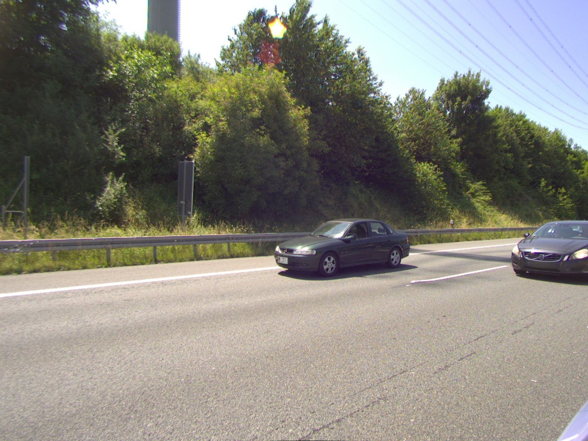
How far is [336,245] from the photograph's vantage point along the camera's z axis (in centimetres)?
912

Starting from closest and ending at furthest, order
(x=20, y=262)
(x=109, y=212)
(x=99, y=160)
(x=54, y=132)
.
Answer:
1. (x=20, y=262)
2. (x=109, y=212)
3. (x=99, y=160)
4. (x=54, y=132)

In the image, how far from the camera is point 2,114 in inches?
670

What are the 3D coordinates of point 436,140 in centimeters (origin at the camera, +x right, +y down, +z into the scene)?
(1335, -720, 3352)

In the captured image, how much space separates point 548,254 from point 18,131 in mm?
18426

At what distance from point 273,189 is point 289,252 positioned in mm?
10669

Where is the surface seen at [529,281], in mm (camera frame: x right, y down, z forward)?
(5560, 1389, 8415)

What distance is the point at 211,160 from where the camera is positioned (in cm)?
1701

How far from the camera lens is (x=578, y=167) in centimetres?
5731

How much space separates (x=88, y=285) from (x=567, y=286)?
33.3 ft

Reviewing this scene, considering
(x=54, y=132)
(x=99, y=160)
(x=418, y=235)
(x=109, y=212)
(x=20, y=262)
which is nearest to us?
(x=20, y=262)

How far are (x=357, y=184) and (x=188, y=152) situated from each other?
13394 mm

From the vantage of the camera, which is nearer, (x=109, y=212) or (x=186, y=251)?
(x=186, y=251)

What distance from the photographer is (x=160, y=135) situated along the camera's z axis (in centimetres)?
1871

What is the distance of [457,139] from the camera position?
40.7 metres

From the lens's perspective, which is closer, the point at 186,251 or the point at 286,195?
the point at 186,251

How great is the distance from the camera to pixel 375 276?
8.93 meters

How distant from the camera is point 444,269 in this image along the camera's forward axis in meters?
10.2

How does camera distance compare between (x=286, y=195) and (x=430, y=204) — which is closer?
(x=286, y=195)

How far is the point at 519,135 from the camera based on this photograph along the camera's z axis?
2067 inches

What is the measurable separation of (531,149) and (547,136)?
5.69 m

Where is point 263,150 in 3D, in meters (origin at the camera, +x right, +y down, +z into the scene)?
(-1.37, -3.08, 16.62)

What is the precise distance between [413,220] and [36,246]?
883 inches
